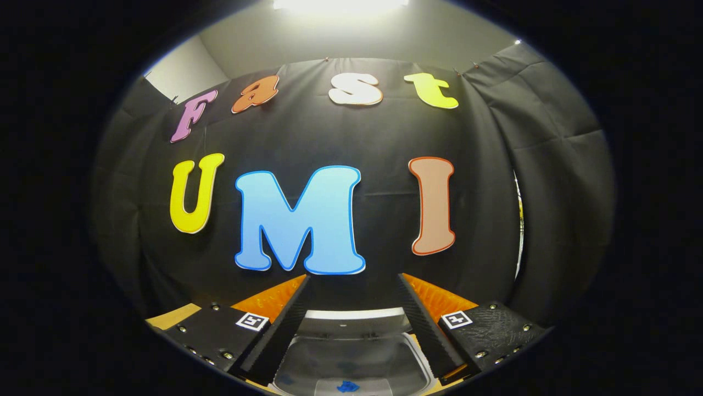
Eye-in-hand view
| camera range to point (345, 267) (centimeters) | 40.5 |
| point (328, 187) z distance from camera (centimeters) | 43.9 |
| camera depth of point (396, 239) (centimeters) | 43.5 |
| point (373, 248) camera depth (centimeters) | 42.7 |
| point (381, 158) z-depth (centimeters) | 46.4 |
